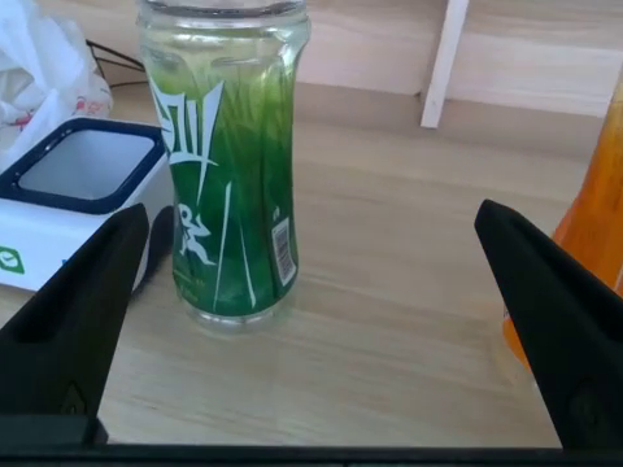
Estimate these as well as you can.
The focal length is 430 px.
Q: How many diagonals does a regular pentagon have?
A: Five diagonals
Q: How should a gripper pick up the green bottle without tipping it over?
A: Close gently on both sides of its body and lift it straight up.
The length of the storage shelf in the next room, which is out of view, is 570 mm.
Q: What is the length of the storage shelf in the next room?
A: 570 mm
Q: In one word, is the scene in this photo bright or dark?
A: Bright
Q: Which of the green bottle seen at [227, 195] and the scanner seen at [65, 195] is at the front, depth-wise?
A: green bottle
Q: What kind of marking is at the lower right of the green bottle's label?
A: There is a white barcode with dark stripes.
